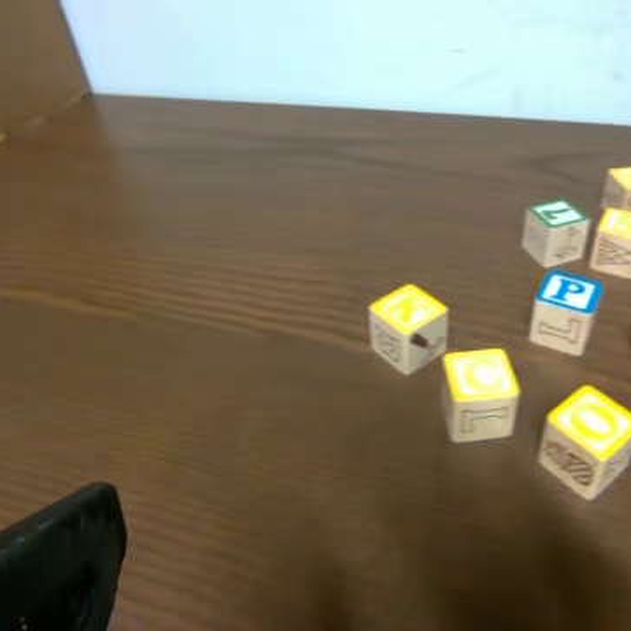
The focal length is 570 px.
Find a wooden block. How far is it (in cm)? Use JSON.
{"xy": [481, 388], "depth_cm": 25.3}
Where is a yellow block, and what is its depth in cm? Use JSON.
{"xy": [602, 426], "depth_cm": 23.5}
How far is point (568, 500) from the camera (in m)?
0.243
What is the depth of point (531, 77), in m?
0.540
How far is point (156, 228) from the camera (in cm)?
42.3
